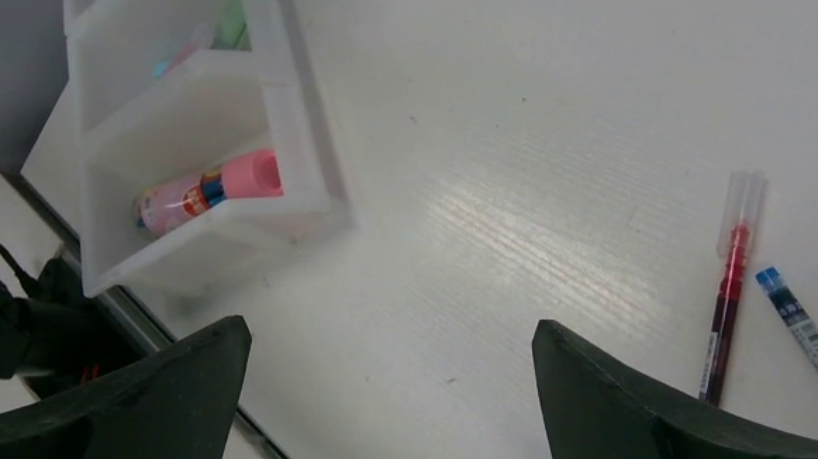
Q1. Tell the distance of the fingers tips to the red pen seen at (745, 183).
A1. Roughly 8.9 inches.

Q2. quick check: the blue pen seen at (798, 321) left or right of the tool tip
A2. Right.

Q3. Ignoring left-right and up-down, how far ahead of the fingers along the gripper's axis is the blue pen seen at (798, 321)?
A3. Roughly 2.4 inches.

